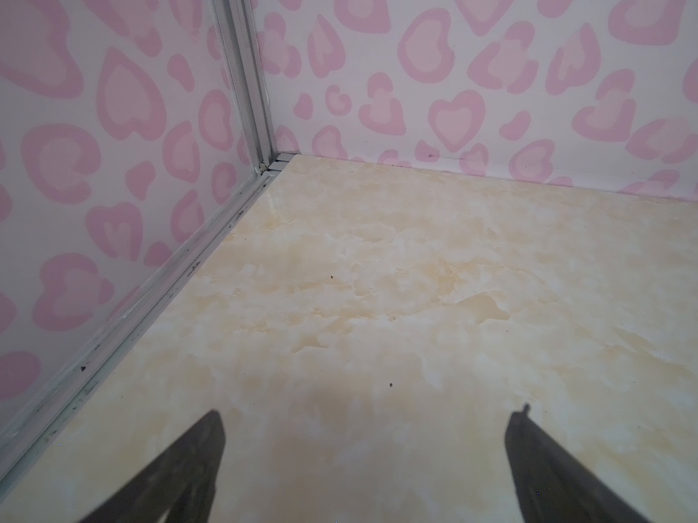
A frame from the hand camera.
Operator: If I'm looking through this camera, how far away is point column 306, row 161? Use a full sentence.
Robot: Looking through the camera, point column 306, row 161 is about 43.5 cm away.
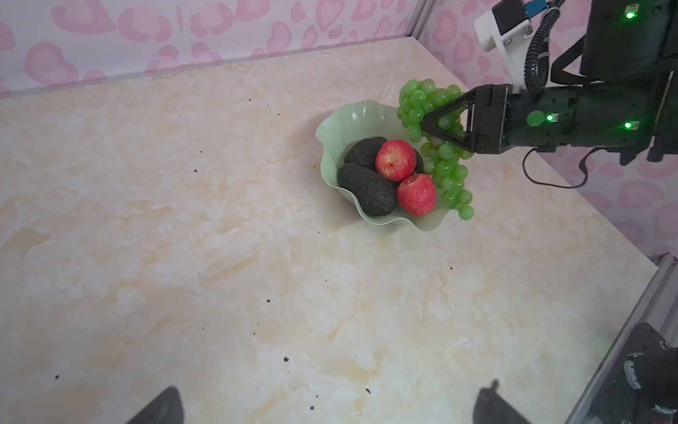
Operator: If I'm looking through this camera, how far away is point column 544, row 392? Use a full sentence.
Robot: Looking through the camera, point column 544, row 392 is about 37.7 cm away.
